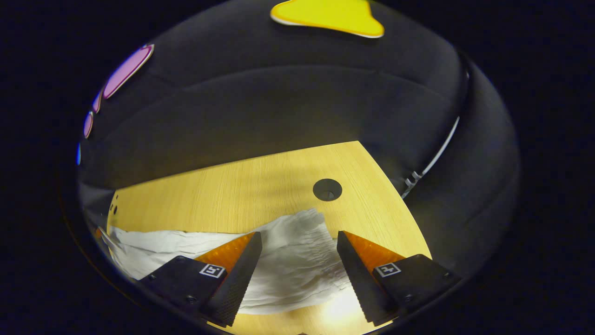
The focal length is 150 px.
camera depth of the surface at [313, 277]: 15.6 centimeters
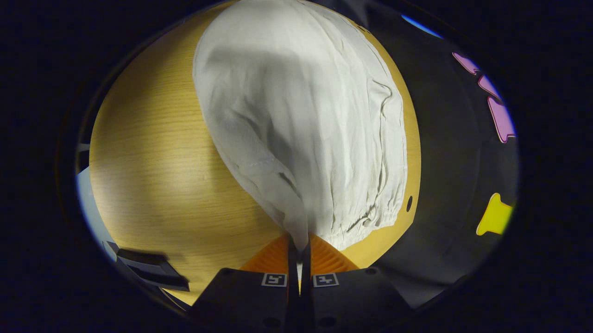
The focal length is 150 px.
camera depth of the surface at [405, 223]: 35.8 centimeters
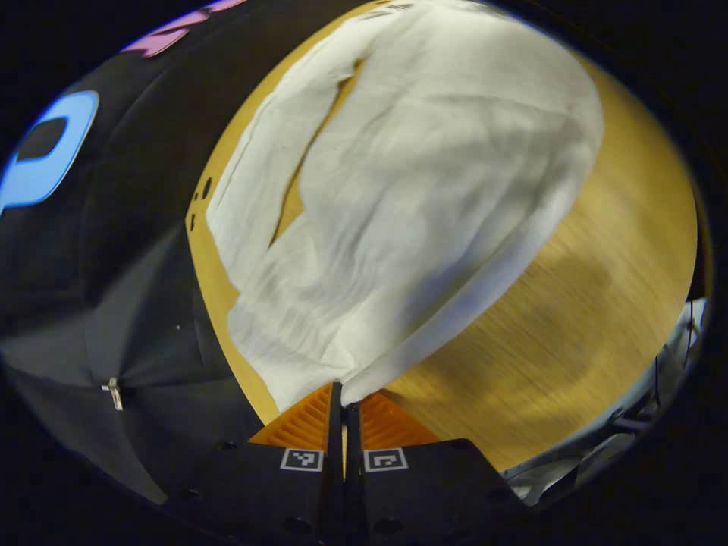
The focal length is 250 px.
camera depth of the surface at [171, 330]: 47.6 centimeters
